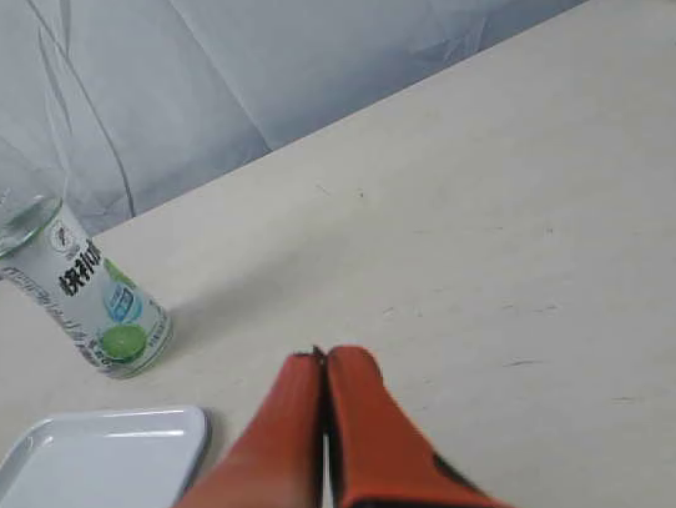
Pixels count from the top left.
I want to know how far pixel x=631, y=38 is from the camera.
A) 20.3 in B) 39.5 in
A)
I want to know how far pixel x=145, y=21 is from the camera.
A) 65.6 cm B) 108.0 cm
A)
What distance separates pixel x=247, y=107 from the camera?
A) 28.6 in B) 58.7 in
A)
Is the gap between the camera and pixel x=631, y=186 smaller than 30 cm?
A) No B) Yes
A)
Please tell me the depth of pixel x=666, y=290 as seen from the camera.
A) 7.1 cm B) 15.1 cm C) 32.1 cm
C)
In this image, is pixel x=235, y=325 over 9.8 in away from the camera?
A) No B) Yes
B)
